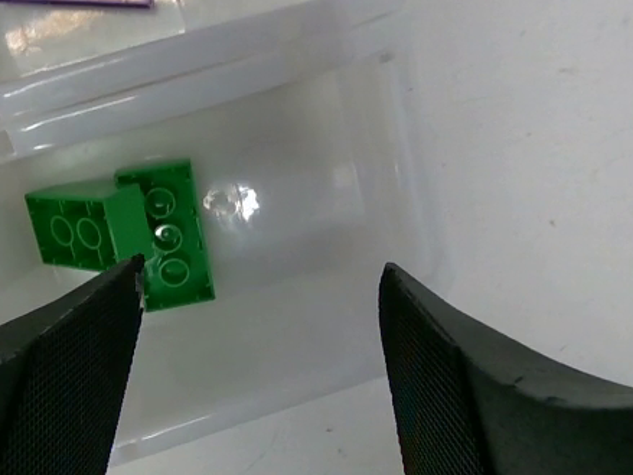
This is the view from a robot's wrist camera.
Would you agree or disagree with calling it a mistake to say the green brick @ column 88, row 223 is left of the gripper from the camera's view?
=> disagree
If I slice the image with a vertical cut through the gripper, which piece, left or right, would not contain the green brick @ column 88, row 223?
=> right
